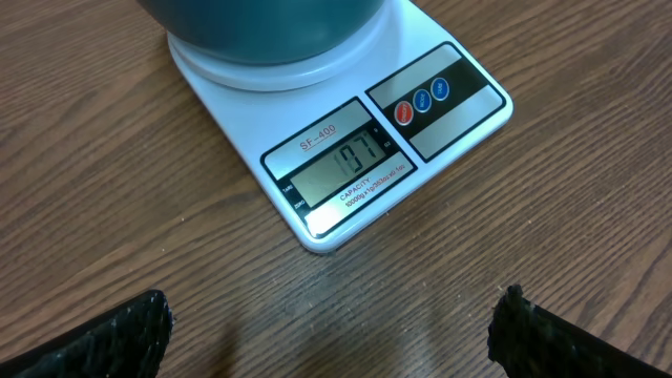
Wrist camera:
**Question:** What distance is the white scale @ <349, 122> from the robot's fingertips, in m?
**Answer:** About 0.121 m

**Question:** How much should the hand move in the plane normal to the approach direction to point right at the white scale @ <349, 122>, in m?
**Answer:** Right 0.007 m, up 0.022 m

